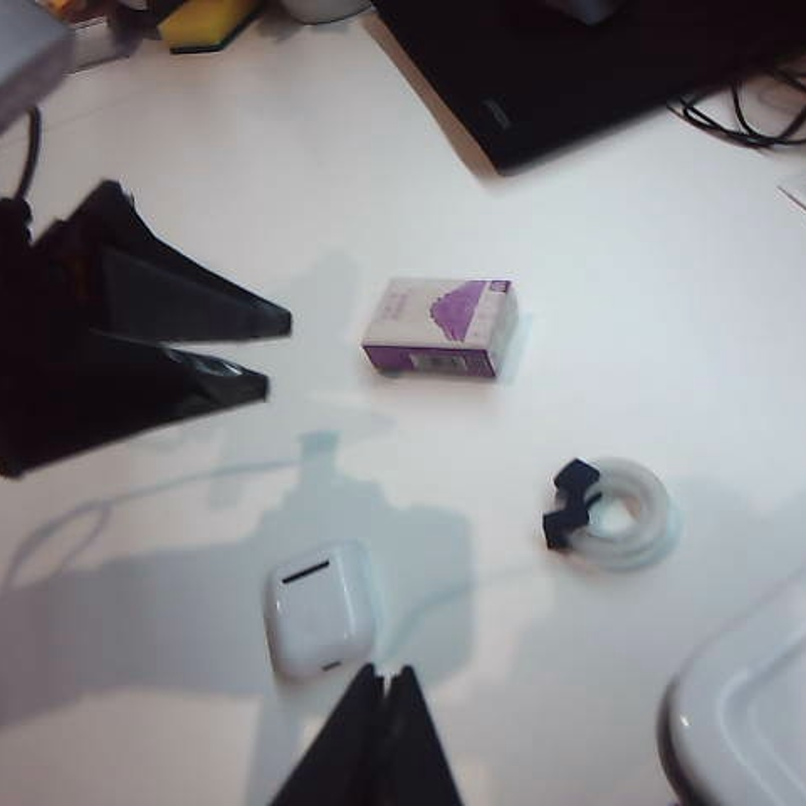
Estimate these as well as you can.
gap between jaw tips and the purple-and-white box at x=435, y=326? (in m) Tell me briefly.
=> It's 0.325 m.
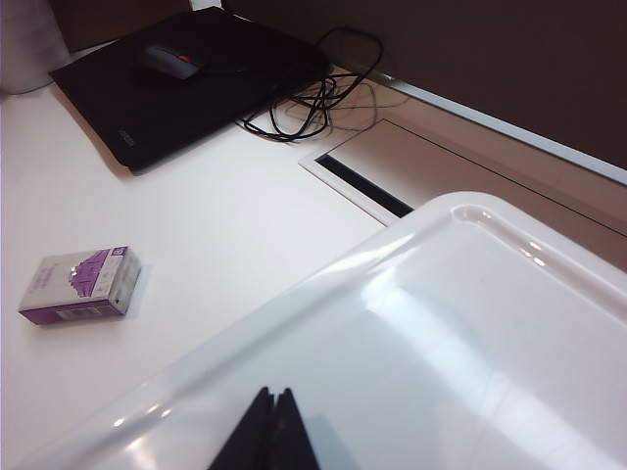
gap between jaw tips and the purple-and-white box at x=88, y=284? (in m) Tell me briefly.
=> It's 0.295 m.
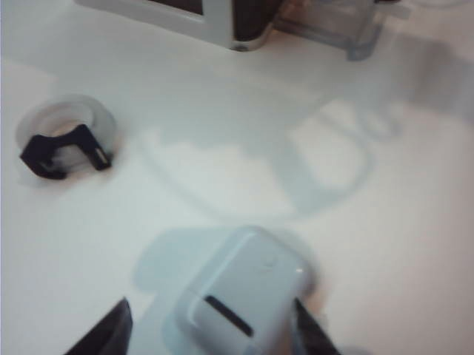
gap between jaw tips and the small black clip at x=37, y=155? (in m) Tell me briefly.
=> It's 0.133 m.
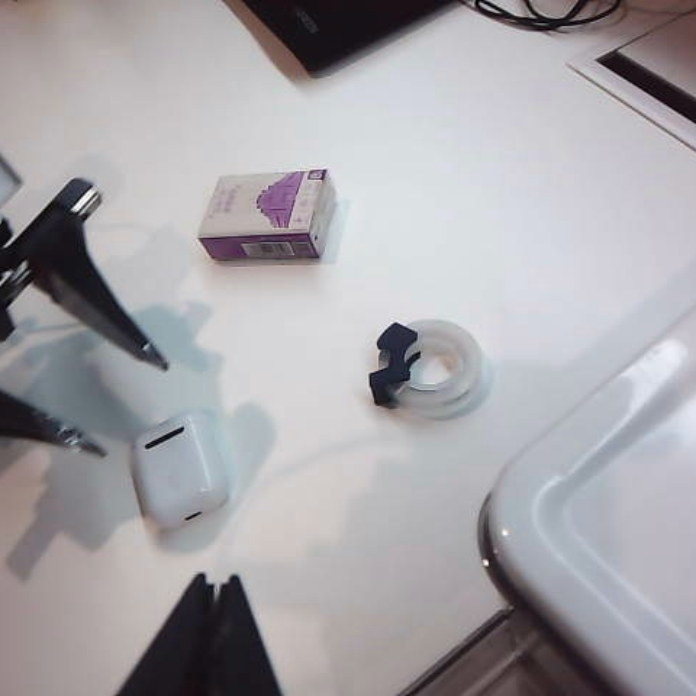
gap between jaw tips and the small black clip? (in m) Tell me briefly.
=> It's 0.244 m.
